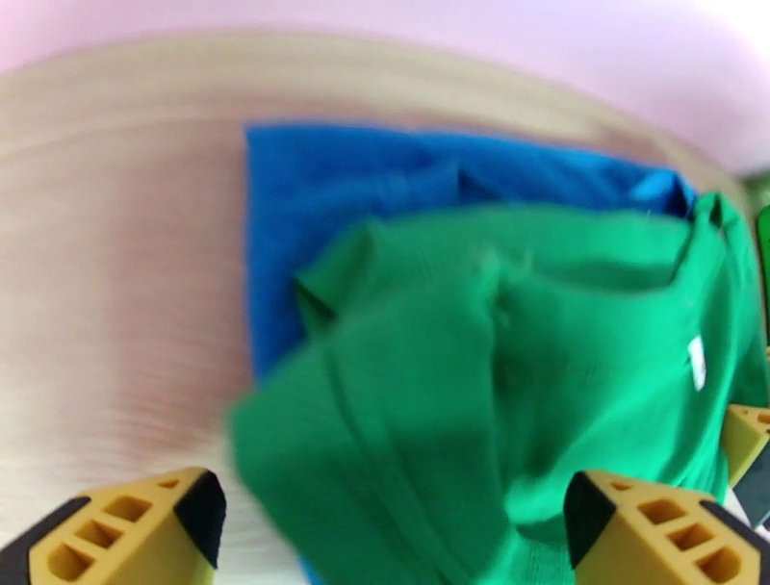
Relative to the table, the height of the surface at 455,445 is 6.2 cm.
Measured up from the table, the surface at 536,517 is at 4.0 cm.
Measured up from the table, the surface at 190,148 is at 0.0 cm.
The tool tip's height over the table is 3.4 cm.
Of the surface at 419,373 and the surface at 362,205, the surface at 419,373 is higher.
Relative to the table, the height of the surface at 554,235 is 4.7 cm.
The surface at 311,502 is 5.5 cm above the table.
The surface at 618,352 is 5.5 cm above the table.
